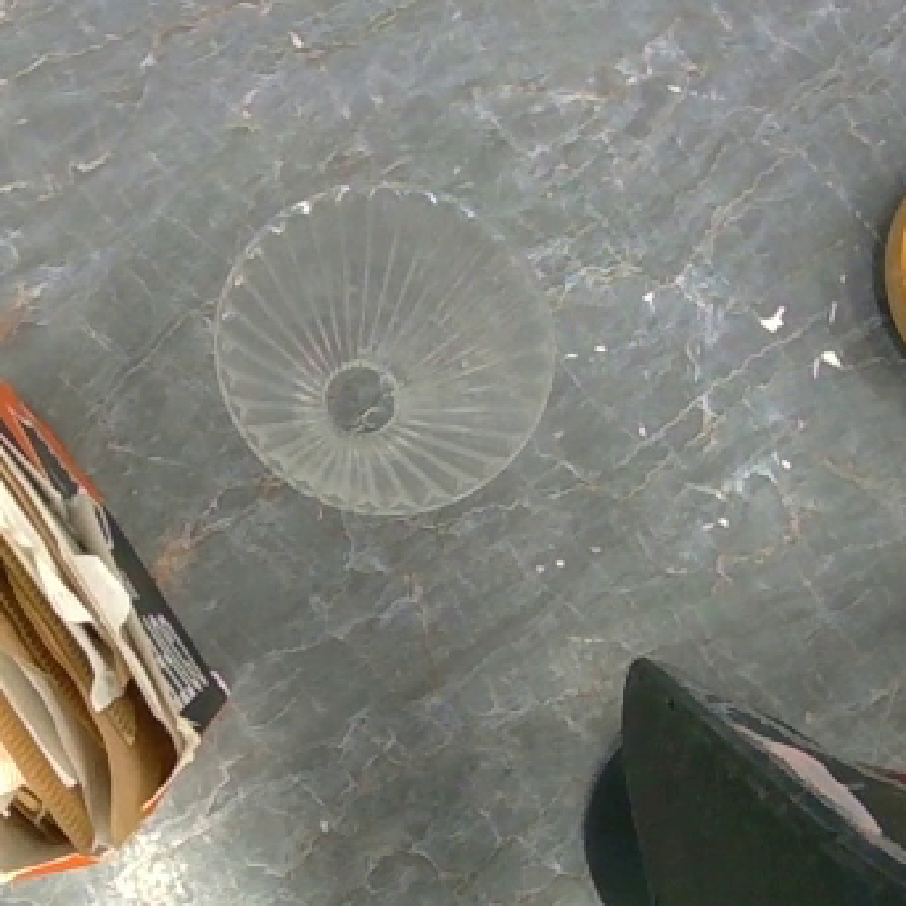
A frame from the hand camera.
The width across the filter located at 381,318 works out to 10.1 cm.
